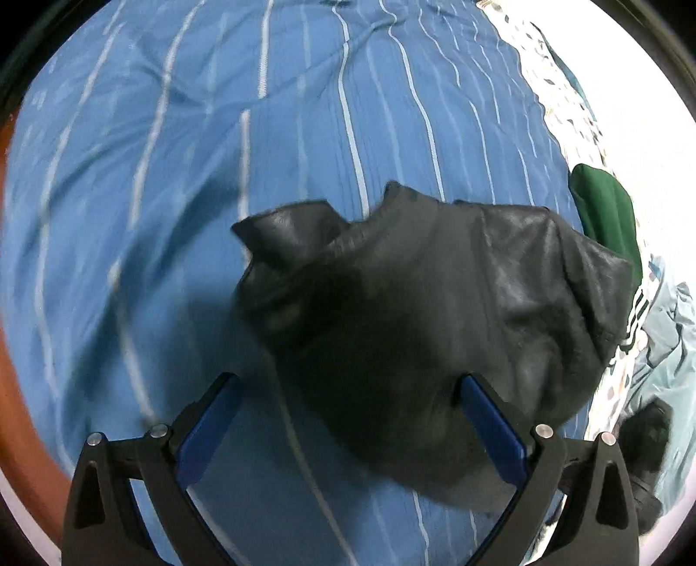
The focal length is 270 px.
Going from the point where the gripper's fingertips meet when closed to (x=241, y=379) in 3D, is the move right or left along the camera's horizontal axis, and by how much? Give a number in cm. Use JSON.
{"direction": "left", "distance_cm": 4.6}

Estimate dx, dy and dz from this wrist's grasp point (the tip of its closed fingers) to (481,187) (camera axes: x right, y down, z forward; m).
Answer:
(0.098, -0.114, 0.041)

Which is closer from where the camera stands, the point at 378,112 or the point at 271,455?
the point at 271,455

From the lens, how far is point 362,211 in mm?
125

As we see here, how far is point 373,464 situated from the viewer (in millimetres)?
116

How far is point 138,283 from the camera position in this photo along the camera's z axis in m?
0.082

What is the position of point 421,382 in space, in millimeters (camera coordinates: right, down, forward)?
(31, 40, 111)

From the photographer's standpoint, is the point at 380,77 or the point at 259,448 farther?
the point at 380,77

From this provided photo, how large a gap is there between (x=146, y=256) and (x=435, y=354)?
0.129m

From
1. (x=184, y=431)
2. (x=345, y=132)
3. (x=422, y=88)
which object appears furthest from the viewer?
(x=422, y=88)

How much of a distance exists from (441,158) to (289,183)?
0.107m

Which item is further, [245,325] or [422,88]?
[422,88]

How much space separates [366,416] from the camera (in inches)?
4.44

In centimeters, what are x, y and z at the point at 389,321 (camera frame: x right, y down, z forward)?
(1.6, 1.3, 11.4)

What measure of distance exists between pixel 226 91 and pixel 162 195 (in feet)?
0.207

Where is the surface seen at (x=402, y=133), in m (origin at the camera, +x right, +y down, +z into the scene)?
(0.031, -0.097, 0.140)

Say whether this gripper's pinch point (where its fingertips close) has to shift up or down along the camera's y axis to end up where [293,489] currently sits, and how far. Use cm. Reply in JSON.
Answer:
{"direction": "down", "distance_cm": 6.1}

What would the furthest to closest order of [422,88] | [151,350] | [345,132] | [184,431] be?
[422,88] → [345,132] → [151,350] → [184,431]

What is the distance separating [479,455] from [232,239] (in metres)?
0.165

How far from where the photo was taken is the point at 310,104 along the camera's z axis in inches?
4.47

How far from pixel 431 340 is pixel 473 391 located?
0.097 ft

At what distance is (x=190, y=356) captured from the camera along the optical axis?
0.093 m

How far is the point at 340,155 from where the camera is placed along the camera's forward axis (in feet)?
0.394

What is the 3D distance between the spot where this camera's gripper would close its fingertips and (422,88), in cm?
20.4

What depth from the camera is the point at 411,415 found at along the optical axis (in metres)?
0.111

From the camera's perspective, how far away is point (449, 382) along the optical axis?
0.111 metres

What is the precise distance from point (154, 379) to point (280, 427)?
59 millimetres
